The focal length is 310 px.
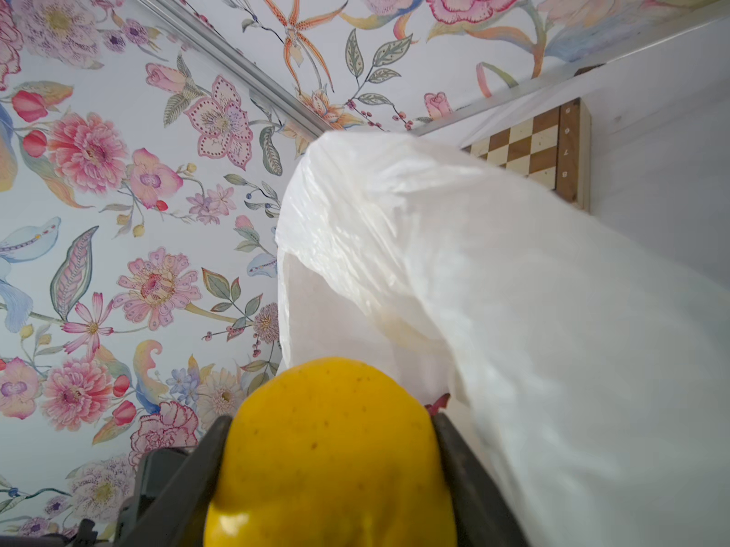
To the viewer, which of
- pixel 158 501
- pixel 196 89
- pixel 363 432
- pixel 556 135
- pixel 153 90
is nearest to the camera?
pixel 158 501

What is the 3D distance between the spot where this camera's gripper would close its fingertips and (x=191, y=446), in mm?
718

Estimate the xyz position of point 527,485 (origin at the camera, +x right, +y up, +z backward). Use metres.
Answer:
(0.065, -0.081, -0.140)

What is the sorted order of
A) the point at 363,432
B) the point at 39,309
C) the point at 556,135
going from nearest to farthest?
the point at 363,432
the point at 556,135
the point at 39,309

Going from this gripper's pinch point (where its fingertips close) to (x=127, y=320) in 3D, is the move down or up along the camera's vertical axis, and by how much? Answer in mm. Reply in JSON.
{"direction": "down", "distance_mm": 39}

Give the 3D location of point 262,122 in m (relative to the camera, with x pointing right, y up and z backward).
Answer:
(-0.239, 0.327, -0.666)

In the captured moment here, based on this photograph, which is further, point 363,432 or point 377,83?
point 377,83

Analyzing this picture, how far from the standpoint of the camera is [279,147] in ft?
2.29

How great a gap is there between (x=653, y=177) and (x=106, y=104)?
2.544 feet

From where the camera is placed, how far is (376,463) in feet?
0.26

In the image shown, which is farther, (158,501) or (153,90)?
(153,90)

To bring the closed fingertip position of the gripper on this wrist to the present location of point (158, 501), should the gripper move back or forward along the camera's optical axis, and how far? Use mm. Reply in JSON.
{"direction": "back", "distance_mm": 36}

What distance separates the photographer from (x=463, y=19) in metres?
0.42

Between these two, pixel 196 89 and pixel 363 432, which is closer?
pixel 363 432

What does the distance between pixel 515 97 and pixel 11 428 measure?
3.126ft

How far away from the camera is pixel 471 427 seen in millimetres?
151

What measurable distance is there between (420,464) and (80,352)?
681 mm

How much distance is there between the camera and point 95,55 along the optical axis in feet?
1.55

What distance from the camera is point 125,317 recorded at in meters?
0.54

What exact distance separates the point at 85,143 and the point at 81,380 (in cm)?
40.2

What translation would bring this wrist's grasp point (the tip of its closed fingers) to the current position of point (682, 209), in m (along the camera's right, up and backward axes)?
(0.268, 0.095, -0.187)

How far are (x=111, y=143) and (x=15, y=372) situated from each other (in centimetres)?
40.3

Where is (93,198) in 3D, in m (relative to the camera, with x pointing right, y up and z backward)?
(-0.492, 0.126, -0.491)

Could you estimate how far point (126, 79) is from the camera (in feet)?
1.65

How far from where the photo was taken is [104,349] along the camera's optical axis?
1.719 feet

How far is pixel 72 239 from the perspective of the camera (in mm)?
478

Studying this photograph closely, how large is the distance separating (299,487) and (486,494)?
0.04 m
